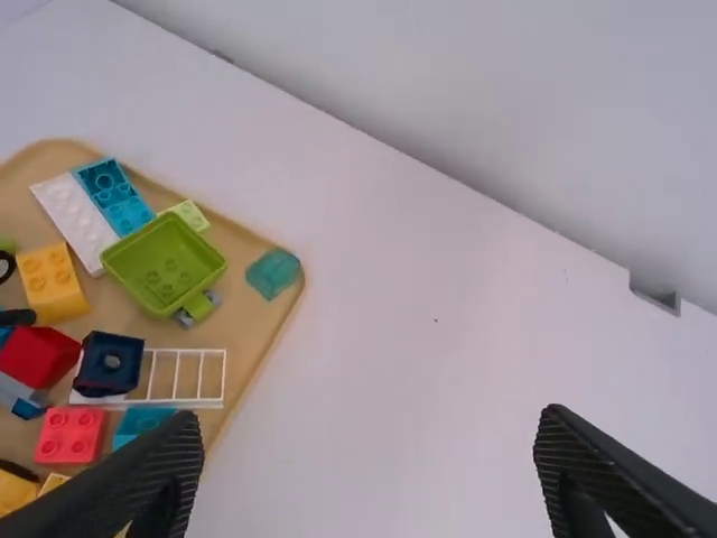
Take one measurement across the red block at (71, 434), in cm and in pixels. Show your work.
Real span ≈ 3.4 cm
Edges: (71, 407), (71, 464)
Apparent span = 464 − 407 = 57 px
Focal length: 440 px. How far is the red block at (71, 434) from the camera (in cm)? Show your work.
Distance from the camera = focal length × real span ÷ apparent span = 440 × 3.4 ÷ 57 = 26.2 cm
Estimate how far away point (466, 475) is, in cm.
34.4
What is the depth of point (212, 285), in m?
0.36
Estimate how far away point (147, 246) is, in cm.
32.8
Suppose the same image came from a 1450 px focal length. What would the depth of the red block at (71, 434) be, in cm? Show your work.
Distance from the camera = focal length × real span ÷ apparent span = 1450 × 3.4 ÷ 57 = 86.5 cm
